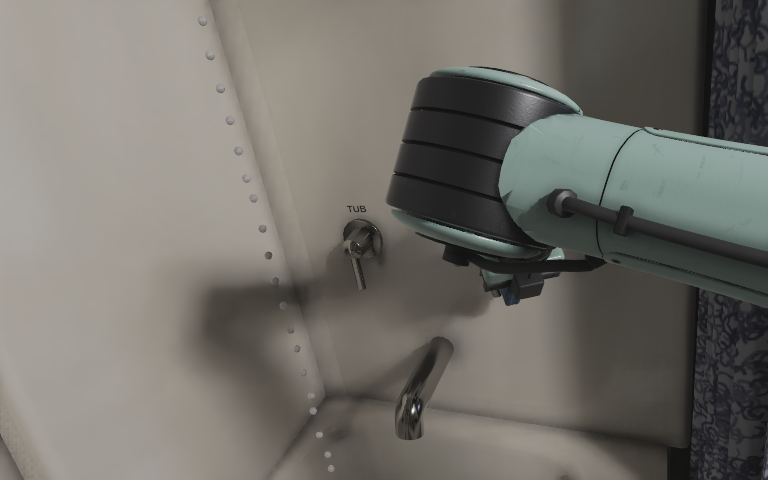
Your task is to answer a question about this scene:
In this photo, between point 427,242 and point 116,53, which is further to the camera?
point 427,242

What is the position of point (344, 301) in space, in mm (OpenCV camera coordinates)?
(-68, 106, 986)

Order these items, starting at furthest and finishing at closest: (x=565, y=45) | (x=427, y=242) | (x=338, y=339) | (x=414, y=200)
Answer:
(x=338, y=339) → (x=427, y=242) → (x=565, y=45) → (x=414, y=200)

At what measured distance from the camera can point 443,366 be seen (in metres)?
0.89

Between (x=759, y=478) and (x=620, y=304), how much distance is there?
24.8cm

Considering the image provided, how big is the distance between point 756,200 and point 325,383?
3.154ft

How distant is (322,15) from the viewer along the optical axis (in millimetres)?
763

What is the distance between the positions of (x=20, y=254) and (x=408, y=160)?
48.0cm

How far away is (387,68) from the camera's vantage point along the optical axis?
0.76 metres

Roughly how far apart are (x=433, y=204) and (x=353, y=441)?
86.8cm

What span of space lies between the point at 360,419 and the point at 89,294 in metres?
0.55

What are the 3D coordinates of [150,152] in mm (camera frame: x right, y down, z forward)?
(-294, -110, 722)

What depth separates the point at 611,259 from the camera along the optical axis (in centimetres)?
25.2

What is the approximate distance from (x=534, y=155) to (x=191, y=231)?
2.053ft

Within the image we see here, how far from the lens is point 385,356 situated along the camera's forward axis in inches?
39.64

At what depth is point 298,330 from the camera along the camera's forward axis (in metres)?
1.02

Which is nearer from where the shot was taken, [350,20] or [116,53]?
[116,53]

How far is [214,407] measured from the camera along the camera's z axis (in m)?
0.83

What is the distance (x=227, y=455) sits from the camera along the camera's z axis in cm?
85.7

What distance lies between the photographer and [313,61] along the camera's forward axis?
2.624 ft

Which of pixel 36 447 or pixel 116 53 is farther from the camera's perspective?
pixel 116 53

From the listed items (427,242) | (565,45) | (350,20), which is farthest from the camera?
(427,242)

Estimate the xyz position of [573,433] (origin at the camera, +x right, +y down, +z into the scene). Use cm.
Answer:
(30.0, 30.6, 90.7)
